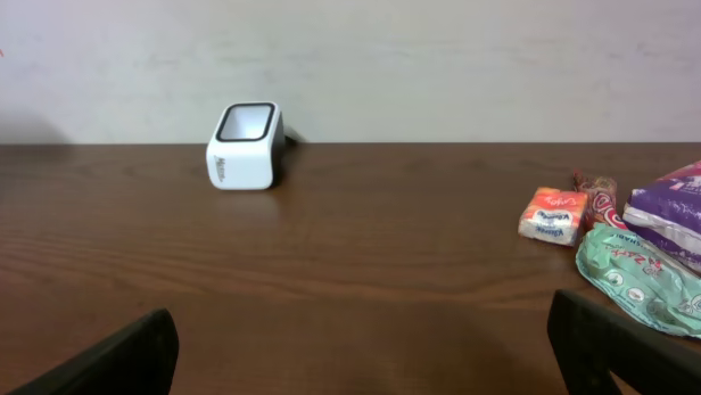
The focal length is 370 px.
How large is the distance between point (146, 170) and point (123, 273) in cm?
25.7

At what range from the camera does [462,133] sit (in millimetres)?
592

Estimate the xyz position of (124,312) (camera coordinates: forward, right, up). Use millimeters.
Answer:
(328, -202, -103)

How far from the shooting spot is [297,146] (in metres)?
0.627

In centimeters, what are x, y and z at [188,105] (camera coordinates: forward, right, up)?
(63.0, -27.7, 15.8)

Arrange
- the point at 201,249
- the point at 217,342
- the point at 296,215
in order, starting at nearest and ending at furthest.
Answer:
the point at 217,342 → the point at 201,249 → the point at 296,215

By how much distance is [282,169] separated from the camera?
557mm

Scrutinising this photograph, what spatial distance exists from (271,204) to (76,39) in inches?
17.78

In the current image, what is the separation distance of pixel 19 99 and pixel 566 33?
915 millimetres

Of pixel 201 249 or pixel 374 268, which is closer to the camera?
pixel 374 268

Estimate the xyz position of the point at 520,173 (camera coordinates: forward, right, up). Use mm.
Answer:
(505, 234, 33)

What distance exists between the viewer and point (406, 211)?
44.1 centimetres

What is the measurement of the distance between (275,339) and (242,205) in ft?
0.729

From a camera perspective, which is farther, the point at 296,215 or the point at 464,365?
the point at 296,215

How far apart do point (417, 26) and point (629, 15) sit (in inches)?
10.91

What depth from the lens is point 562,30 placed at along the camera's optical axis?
499 mm

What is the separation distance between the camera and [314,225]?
0.426 m

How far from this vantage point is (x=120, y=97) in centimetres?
63.9

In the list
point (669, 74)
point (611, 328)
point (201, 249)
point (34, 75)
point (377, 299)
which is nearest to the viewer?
point (611, 328)

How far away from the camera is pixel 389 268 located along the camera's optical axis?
0.358 meters

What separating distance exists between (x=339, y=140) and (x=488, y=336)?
1.368 ft

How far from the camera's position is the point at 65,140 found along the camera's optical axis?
2.299ft

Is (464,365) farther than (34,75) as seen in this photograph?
No
